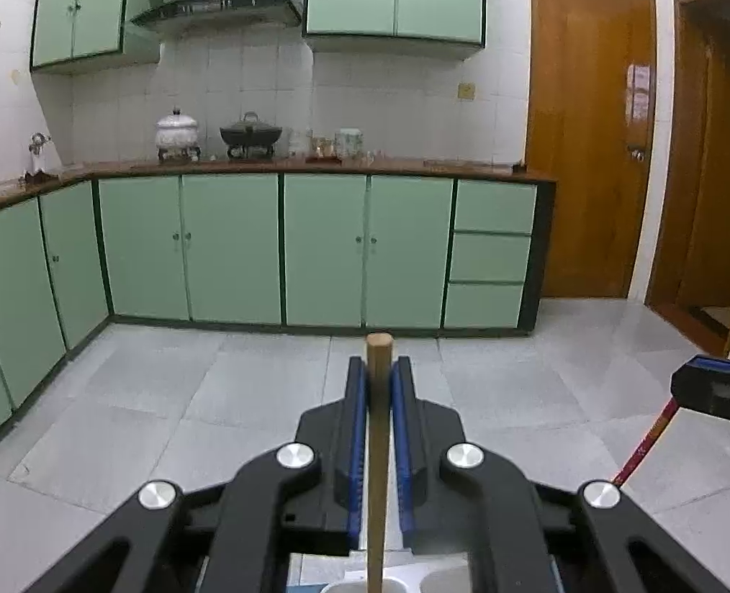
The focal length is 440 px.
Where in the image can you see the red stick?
(646, 441)

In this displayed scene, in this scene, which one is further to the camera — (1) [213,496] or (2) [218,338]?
(2) [218,338]

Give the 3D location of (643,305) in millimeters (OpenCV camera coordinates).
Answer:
(1847, 90, 2521)

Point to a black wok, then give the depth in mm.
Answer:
(250, 133), 1906 mm

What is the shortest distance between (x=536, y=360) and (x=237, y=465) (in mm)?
1350

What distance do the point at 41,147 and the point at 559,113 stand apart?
287.2 cm

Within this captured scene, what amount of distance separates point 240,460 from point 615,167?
2.525 m

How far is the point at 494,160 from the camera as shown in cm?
229.4

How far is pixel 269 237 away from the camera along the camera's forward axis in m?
1.898

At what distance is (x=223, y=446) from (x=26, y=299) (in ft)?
3.155

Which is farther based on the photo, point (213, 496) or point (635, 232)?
point (635, 232)

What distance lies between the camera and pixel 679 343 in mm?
1990

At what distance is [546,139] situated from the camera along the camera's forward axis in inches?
88.58

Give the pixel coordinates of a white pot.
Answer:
(178,129)

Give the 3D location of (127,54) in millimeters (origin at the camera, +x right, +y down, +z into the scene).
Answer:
(-1209, -1183, 1735)

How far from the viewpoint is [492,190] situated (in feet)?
5.947

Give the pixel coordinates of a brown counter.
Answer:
[304, 168]

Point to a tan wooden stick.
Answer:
[376,484]

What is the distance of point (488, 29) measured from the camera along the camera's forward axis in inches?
79.31

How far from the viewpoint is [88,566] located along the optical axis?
1.98 inches

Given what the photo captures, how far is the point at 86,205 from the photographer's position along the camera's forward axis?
1.757 meters

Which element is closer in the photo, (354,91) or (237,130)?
(237,130)
